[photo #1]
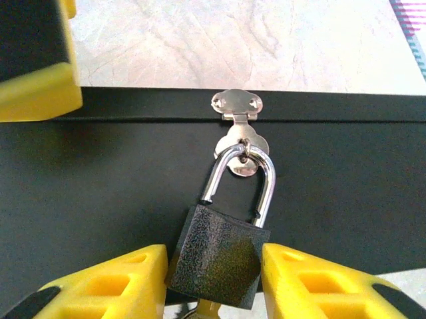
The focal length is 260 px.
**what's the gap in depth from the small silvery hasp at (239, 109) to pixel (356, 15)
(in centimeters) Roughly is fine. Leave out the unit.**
29

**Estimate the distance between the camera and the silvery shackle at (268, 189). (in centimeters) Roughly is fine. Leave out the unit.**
10

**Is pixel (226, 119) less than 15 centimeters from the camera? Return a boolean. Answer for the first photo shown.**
true

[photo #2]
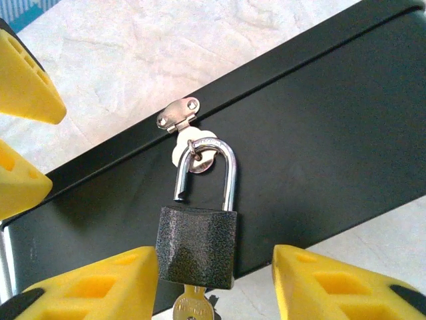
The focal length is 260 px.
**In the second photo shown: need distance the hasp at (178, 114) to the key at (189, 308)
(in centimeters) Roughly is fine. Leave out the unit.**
8

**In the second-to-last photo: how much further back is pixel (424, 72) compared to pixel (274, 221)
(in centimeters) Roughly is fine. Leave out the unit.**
30

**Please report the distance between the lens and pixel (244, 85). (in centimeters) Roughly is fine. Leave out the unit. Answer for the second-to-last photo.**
33

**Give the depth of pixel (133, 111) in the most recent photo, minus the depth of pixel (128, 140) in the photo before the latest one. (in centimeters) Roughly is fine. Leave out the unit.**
26

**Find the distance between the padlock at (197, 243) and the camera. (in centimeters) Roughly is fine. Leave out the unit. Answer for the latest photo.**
9

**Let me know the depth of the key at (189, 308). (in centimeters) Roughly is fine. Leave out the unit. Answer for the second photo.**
10

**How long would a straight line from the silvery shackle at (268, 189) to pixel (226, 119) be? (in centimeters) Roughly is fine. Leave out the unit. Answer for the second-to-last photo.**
3

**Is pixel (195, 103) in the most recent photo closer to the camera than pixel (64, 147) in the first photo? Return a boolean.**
false

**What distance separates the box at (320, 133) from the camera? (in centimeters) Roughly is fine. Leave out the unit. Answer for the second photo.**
11

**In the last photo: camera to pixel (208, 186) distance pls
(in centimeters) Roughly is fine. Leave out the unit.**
11

